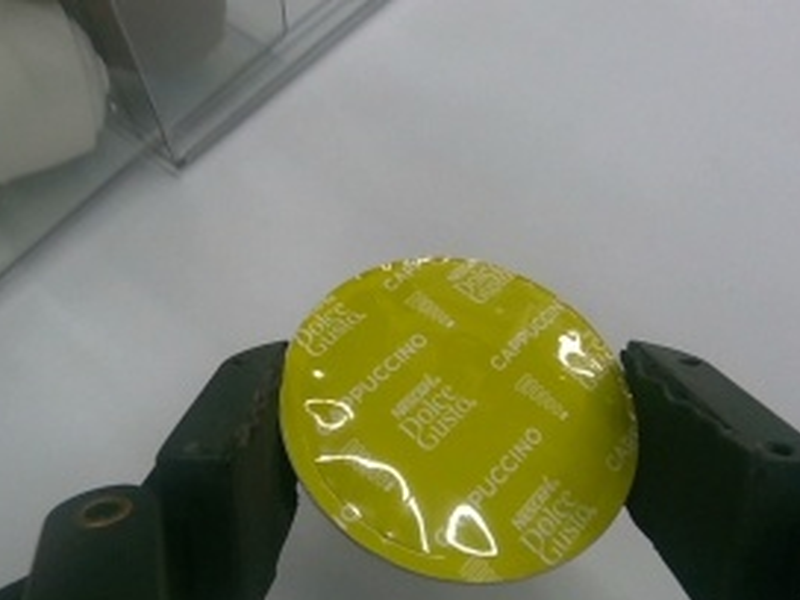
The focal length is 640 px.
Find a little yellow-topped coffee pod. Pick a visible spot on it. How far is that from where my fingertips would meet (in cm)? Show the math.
Where the fingertips would meet: pixel (451, 401), depth ≈ 11.2 cm
Little yellow-topped coffee pod: pixel (457, 422), depth ≈ 8.8 cm
Forward = object depth - fingertip depth = 8.8 - 11.2 = -2.4 cm
Right of the fingertips ≈ -0.1 cm
Down from the fingertips ≈ 0.1 cm
Total distance = √(forward² + right² + down²) = √((-2.4)² + (-0.1)² + 0.1²) = 2.4 cm
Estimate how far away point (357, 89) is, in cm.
20.4
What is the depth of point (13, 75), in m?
0.14
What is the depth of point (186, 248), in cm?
17.8
